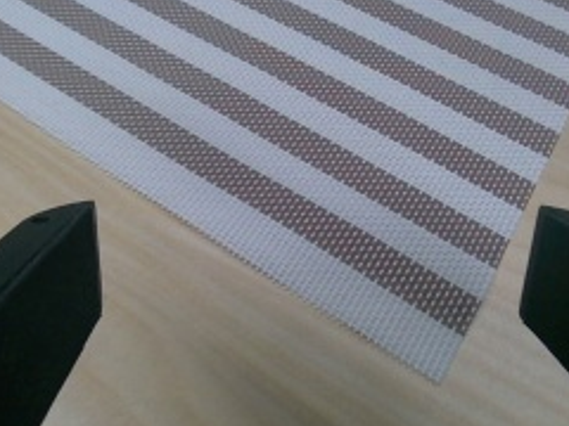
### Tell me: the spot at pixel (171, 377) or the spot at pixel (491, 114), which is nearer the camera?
the spot at pixel (171, 377)

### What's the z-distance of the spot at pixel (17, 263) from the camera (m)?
0.069 meters

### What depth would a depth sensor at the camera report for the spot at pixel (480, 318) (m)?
0.147 meters

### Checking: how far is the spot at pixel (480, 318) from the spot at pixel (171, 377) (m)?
0.086 meters

